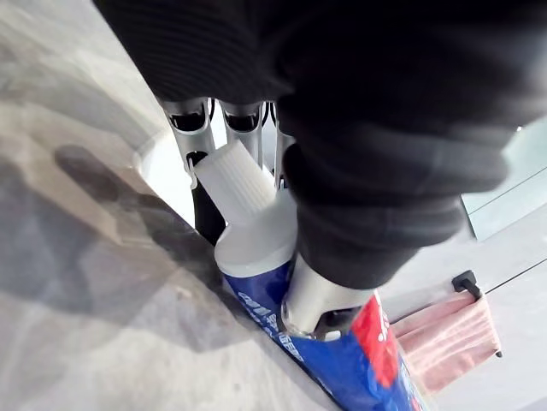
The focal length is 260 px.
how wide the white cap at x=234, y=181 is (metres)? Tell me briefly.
In reality, the white cap at x=234, y=181 is 0.020 metres wide.
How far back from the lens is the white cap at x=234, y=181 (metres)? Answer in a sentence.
The camera is separated from the white cap at x=234, y=181 by 0.088 metres.
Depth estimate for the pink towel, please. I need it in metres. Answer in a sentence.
The range from the camera to the pink towel is 0.846 metres.
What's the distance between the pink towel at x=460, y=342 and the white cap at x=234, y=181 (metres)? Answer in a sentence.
The segment joining the pink towel at x=460, y=342 and the white cap at x=234, y=181 has a length of 1.066 metres.
